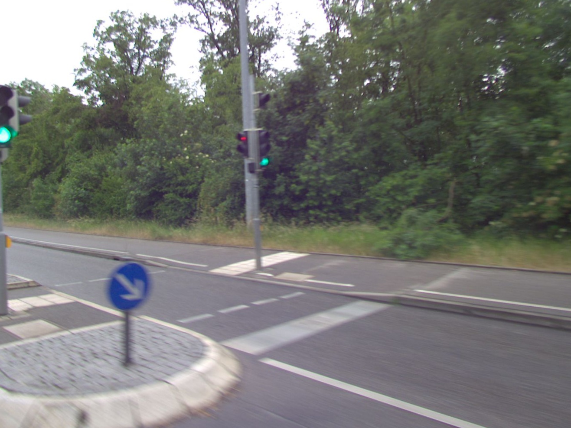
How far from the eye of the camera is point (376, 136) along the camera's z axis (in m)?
15.4

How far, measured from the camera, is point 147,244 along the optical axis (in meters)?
16.1

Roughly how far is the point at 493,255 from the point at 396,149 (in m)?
6.32

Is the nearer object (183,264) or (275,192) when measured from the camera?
(183,264)

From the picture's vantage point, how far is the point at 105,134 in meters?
35.1

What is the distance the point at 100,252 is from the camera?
13.8 m

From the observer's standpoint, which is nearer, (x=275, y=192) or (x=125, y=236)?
(x=275, y=192)

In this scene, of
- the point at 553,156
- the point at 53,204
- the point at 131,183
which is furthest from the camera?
the point at 53,204

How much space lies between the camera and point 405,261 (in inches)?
394

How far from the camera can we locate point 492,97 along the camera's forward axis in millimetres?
14483

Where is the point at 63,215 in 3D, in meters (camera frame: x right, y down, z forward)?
(-13.26, 0.12, 24.53)

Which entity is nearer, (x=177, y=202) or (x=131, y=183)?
(x=177, y=202)

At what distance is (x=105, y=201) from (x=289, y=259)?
54.2 ft

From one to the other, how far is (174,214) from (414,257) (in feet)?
38.0

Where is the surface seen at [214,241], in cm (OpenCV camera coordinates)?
(-240, 88, 1429)

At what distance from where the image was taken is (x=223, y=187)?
54.8 feet

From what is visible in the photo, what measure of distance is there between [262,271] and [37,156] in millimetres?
37344

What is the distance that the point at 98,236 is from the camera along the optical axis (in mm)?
19818

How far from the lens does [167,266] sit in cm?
1096

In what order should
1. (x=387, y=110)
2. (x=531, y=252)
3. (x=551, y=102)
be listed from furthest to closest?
(x=387, y=110), (x=551, y=102), (x=531, y=252)

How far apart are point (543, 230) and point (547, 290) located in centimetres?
592

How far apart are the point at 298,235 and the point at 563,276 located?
21.9 feet

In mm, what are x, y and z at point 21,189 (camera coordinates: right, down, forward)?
(-27150, -2382, 41563)
